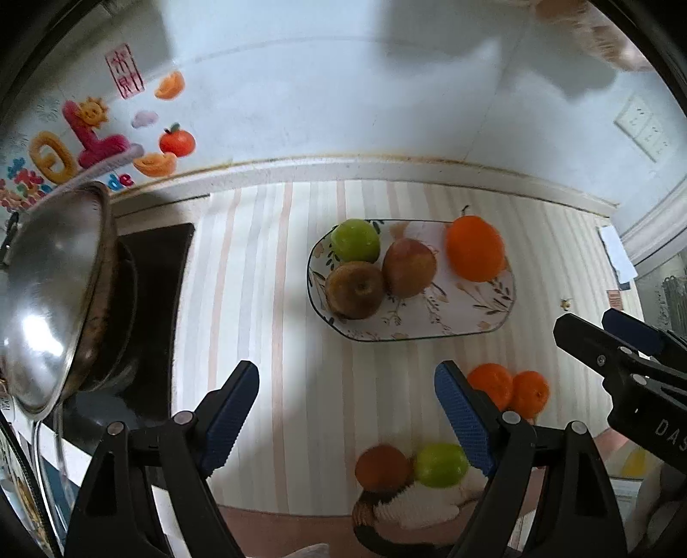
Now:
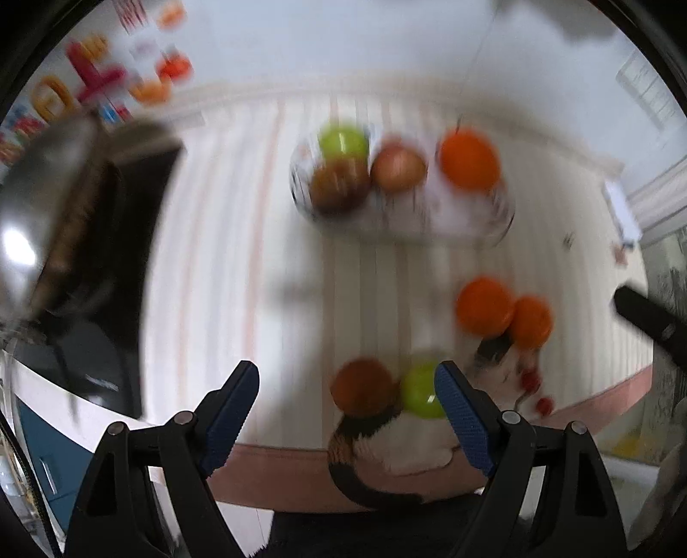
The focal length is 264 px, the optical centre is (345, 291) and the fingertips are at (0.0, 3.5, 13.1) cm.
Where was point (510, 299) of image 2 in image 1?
[511, 375]
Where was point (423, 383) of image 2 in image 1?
[433, 464]
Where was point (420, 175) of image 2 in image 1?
[430, 274]
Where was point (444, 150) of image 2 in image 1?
[450, 238]
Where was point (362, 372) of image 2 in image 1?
[380, 456]
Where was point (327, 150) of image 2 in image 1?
[341, 250]
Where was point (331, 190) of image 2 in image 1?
[347, 294]
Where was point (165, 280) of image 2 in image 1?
[190, 374]
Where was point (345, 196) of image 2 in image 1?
[361, 301]
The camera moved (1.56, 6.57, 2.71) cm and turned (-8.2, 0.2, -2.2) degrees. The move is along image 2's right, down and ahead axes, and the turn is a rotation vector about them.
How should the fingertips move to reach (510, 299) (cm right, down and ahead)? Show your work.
Match in image 1: (511, 375)
Lens distortion: too large to triangulate
Depth by eye: about 22.8 cm
Right of the camera: about 16.6 cm
Down from the camera: about 0.9 cm
From the fingertips = (right, down, depth) - fingertips = (16.6, 0.9, 22.8) - (0.0, 3.5, 13.1) = (16.6, -2.6, 9.7) cm
Between the fingers? no
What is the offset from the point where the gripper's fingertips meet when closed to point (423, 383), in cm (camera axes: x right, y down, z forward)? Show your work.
Match in image 1: (433, 464)
Lens distortion: too large to triangulate
Depth by eye: about 21.0 cm
Right of the camera: about 6.7 cm
Down from the camera: about 8.0 cm
From the fingertips = (right, down, depth) - fingertips = (6.7, 8.0, 21.0) - (0.0, 3.5, 13.1) = (6.7, 4.5, 7.9) cm
Between the fingers? no
